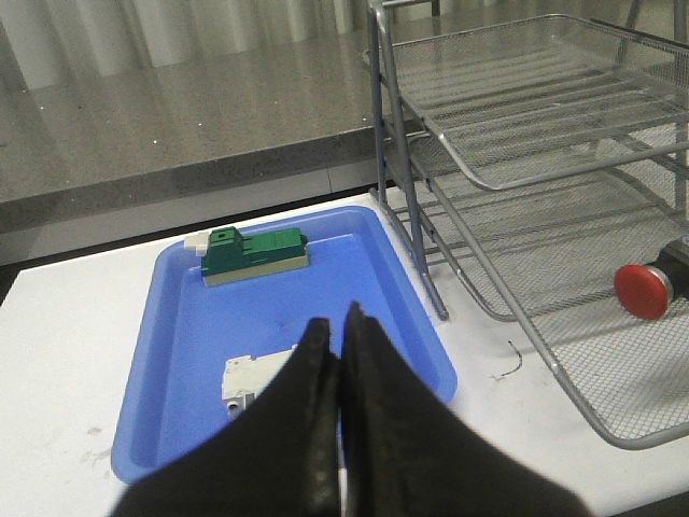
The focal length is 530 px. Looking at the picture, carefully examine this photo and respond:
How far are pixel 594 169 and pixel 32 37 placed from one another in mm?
1165

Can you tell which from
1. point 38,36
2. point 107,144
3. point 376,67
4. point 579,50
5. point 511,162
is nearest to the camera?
point 511,162

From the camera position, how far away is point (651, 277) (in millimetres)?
336

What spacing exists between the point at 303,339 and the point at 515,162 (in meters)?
0.354

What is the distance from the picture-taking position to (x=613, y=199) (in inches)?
24.05

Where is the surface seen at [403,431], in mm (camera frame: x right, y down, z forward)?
(8, 27, 72)

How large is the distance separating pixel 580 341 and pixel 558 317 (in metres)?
0.034

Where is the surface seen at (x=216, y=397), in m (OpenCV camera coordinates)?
(-0.109, 0.138, 0.449)

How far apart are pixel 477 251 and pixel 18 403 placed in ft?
1.398

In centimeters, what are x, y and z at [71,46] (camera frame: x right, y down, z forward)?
(-58.5, -40.1, 113.8)

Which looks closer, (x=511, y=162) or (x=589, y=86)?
(x=511, y=162)

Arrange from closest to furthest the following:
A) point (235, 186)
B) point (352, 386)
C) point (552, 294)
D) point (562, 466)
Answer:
point (352, 386) → point (562, 466) → point (552, 294) → point (235, 186)

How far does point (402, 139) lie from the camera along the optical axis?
49.2 centimetres

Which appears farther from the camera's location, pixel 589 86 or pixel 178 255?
pixel 178 255

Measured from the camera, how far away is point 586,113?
0.477m

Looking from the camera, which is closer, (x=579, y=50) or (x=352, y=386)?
(x=352, y=386)

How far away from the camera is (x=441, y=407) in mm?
80

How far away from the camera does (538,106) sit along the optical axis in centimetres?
50.9

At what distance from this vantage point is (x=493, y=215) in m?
0.621

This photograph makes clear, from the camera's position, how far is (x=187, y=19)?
1.166 m

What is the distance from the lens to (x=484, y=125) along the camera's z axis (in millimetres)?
489

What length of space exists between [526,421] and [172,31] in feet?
3.607

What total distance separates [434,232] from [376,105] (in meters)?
0.171
